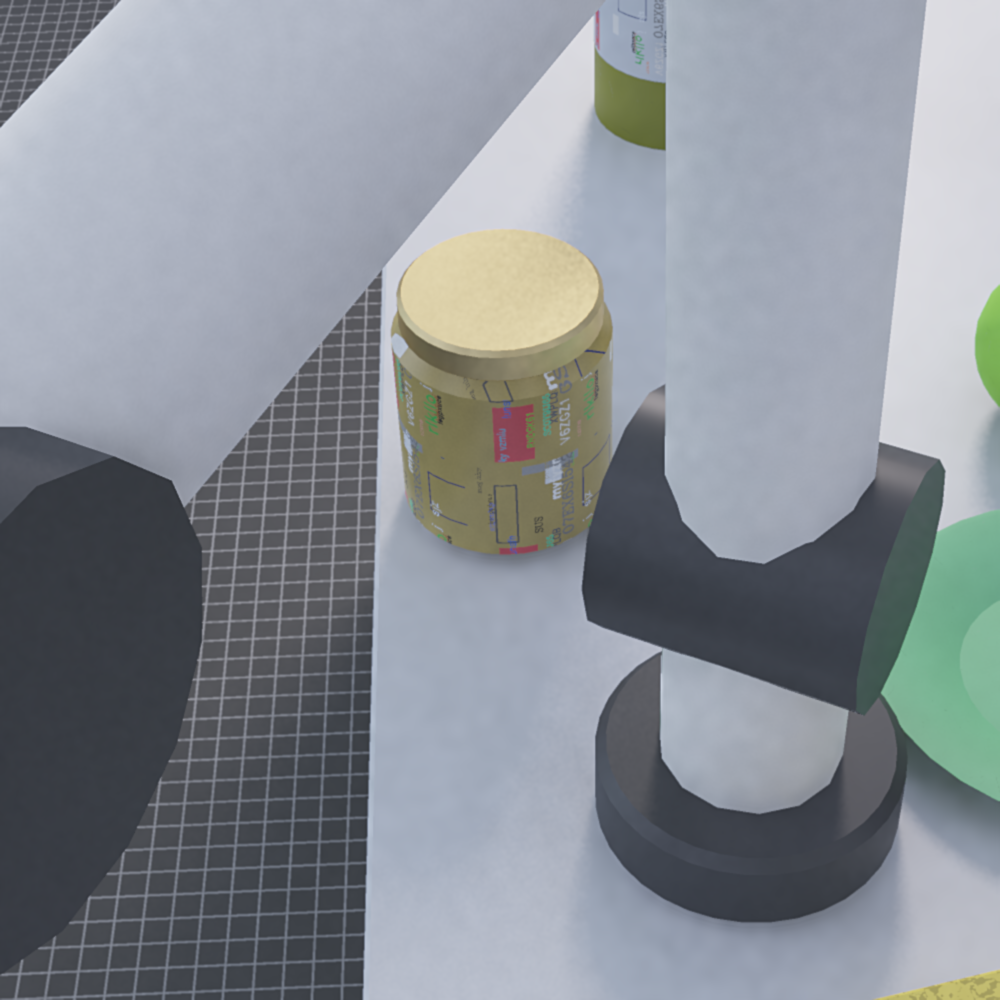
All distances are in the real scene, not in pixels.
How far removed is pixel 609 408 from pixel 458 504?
2.80 inches

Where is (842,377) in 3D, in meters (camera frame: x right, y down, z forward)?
(0.093, -0.033, 0.552)

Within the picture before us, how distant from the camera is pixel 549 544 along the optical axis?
0.819 m

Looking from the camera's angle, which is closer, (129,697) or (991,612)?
(129,697)

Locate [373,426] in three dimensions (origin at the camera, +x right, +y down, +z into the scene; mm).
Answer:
(-124, -72, 1986)

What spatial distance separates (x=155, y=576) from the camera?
1.043 feet

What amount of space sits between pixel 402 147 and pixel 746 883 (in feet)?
1.304

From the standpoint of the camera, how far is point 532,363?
75.6 centimetres

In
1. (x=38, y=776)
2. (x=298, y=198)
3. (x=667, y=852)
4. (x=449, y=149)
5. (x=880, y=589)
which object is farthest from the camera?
(x=667, y=852)

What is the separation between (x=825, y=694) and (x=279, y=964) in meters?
1.009

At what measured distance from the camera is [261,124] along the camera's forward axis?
32.1 centimetres

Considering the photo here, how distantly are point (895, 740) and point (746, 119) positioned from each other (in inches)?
11.32

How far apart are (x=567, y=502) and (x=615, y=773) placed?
145mm

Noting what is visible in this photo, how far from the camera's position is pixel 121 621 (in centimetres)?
31.2

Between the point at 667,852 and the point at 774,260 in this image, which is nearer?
the point at 774,260

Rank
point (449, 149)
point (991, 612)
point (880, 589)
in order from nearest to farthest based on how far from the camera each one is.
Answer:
point (449, 149)
point (880, 589)
point (991, 612)

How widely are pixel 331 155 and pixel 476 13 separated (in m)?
0.037

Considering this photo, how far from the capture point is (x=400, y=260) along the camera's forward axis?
973 mm

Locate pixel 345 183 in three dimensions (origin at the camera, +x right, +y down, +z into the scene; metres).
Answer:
(-0.025, -0.051, 0.329)

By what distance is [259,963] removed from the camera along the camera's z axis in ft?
5.064

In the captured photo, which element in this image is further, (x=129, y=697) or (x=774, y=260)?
(x=774, y=260)

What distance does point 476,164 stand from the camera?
1030mm

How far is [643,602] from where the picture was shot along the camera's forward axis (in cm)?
62.1
